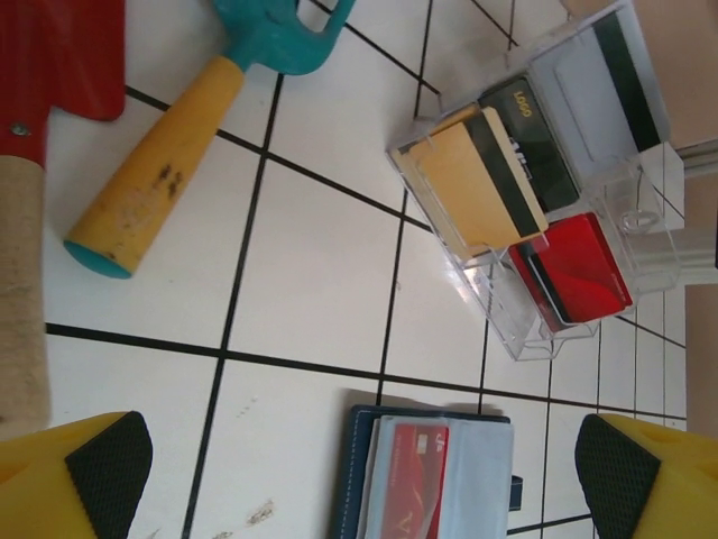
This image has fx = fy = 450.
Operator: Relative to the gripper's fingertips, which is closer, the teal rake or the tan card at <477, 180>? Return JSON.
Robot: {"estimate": "teal rake"}
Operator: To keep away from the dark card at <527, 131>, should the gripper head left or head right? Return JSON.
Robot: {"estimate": "left"}
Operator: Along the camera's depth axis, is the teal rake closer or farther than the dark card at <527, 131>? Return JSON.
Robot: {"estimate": "closer"}
